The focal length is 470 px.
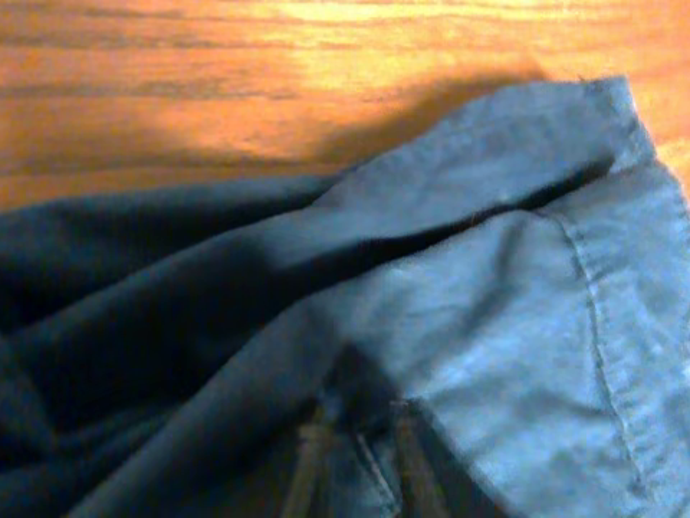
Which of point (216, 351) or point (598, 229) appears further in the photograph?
point (598, 229)

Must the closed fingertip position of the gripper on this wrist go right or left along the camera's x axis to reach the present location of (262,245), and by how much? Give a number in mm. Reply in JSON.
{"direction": "left", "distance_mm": 22}

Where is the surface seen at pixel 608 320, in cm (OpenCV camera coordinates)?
(9.5, 2.2, 16.4)

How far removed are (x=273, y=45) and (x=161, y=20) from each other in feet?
0.095

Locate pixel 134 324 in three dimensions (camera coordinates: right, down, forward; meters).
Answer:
(-0.044, 0.014, 0.098)

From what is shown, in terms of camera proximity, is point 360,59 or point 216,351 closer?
point 216,351

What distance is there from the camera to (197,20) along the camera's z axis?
0.122m

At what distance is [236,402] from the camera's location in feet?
0.326

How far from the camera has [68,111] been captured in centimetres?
10.4

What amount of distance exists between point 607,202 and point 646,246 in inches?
1.03

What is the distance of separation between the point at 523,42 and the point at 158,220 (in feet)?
0.508

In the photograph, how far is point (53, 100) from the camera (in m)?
0.104

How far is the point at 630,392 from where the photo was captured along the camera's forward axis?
0.531 feet

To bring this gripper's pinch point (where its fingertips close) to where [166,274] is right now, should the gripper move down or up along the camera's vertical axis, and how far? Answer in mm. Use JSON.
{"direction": "up", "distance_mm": 31}

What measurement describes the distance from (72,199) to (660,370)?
19.8 cm

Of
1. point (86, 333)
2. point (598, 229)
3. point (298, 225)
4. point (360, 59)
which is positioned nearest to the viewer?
point (86, 333)

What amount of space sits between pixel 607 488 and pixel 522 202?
9.9cm

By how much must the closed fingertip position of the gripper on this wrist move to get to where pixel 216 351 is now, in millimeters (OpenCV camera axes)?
(-31, -13, 12)

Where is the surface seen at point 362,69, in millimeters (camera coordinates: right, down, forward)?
(6, -58, 142)

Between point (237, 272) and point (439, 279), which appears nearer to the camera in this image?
point (237, 272)

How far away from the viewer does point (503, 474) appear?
13.3cm

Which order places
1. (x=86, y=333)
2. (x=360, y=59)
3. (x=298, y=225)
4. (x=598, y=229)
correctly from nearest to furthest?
(x=86, y=333) → (x=298, y=225) → (x=360, y=59) → (x=598, y=229)

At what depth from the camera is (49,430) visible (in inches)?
3.53

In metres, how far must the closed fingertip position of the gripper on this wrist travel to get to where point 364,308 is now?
0.034

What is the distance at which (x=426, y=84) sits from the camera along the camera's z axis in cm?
15.2

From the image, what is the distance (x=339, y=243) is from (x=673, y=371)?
0.145 m

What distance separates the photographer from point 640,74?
0.214 metres
